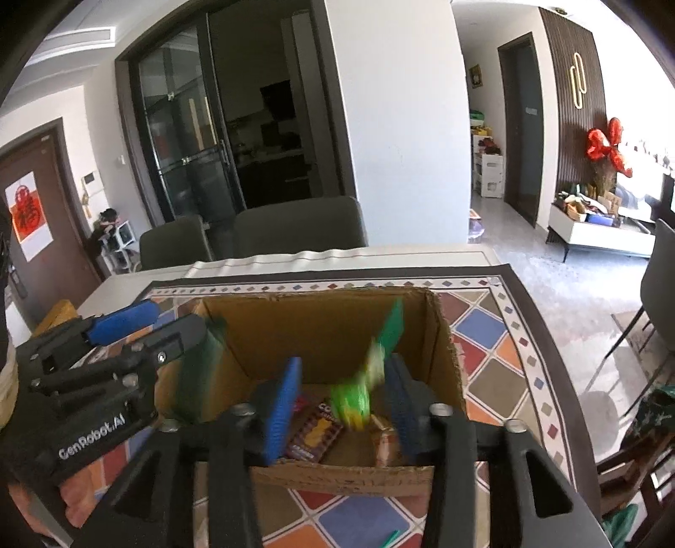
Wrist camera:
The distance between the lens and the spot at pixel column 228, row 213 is 156.7 centimeters.
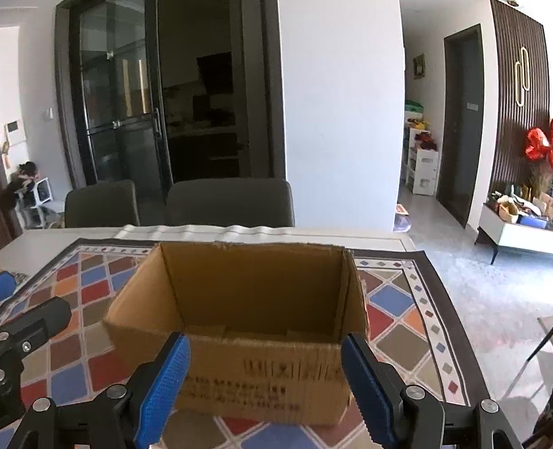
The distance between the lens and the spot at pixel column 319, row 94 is 123.8 centimeters.
